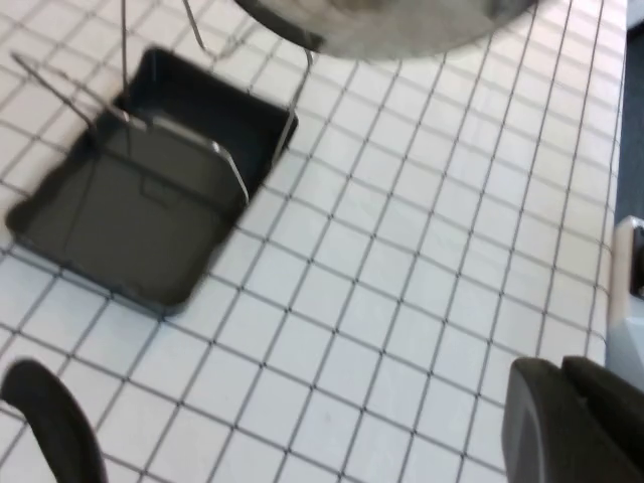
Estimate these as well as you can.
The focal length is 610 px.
Say the depth of the surface at 500,414. Use millimeters. Just the number.
=> 457
Depth to the surface at 475,388, please. Use millimeters. Just the number.
=> 462
Give the pixel coordinates of a rack. If something is missing from the image, reply "NOT_FOUND".
=> 141,216
